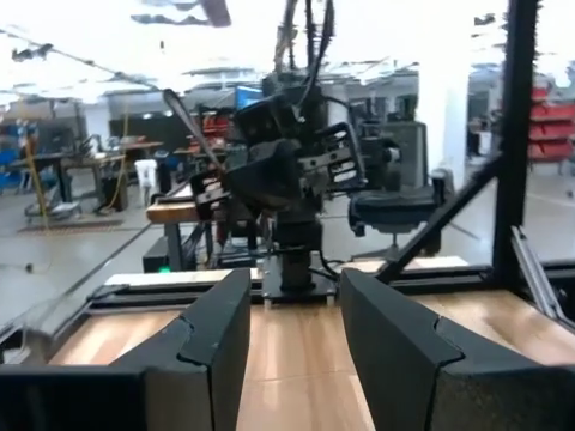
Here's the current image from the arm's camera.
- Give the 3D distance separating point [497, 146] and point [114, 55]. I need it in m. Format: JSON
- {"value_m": 5.09}
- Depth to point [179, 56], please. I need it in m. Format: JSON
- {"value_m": 4.76}
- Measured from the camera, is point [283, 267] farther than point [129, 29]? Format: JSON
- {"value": false}
